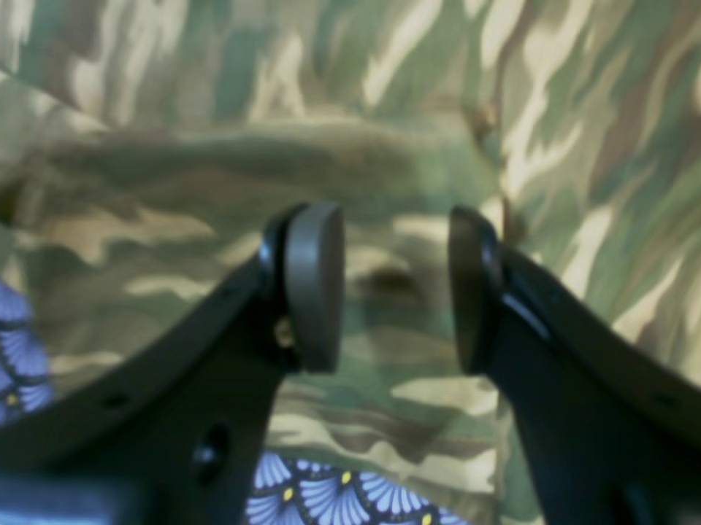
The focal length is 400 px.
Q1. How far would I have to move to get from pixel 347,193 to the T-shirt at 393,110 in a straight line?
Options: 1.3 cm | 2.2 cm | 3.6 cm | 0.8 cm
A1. 3.6 cm

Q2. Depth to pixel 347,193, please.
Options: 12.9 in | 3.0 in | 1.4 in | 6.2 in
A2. 6.2 in

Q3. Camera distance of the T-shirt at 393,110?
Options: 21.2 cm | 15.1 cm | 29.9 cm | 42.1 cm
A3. 15.1 cm

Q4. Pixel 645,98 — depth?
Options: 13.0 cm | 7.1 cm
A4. 13.0 cm

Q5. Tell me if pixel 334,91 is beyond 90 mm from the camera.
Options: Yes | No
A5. Yes

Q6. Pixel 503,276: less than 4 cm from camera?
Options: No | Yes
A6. No

